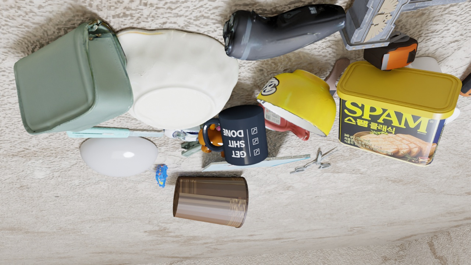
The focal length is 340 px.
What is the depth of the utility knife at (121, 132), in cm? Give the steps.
Edge pixels: (66, 132), (164, 132)
Physical size parallel to the image plane ≈ 17.5 cm
Size in the image = 164 − 66 = 98 px
Depth = focal length × physical size ÷ size in the image = 340 × 17.5 ÷ 98 = 60.7 cm
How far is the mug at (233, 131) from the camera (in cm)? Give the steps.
Edge pixels: (202, 135), (266, 135)
Physical size parallel to the image plane ≈ 10.2 cm
Size in the image = 266 − 202 = 64 px
Depth = focal length × physical size ÷ size in the image = 340 × 10.2 ÷ 64 = 54.2 cm
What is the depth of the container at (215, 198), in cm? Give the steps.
Edge pixels: (173, 202), (248, 202)
Physical size parallel to the image plane ≈ 19.0 cm
Size in the image = 248 − 173 = 75 px
Depth = focal length × physical size ÷ size in the image = 340 × 19.0 ÷ 75 = 86.1 cm
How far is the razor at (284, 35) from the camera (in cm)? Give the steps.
Edge pixels: (222, 36), (344, 26)
Physical size parallel to the image plane ≈ 13.9 cm
Size in the image = √((344 − 222)² + (36 − 26)²) = 122 px
Depth = focal length × physical size ÷ size in the image = 340 × 13.9 ÷ 122 = 38.7 cm
